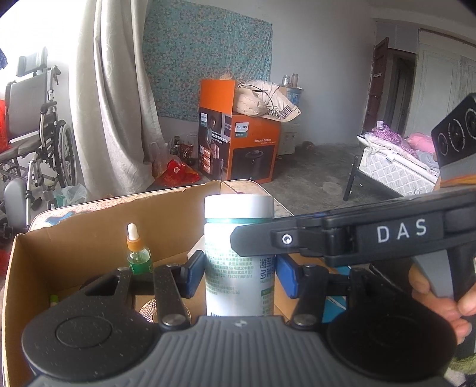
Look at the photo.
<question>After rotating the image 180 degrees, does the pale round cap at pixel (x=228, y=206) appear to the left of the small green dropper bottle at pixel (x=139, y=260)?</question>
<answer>Yes</answer>
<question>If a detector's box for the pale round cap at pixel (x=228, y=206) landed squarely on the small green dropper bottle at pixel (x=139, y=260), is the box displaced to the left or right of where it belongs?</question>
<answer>Left</answer>
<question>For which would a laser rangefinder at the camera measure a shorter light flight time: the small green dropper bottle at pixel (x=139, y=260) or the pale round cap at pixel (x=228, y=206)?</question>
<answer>The pale round cap</answer>
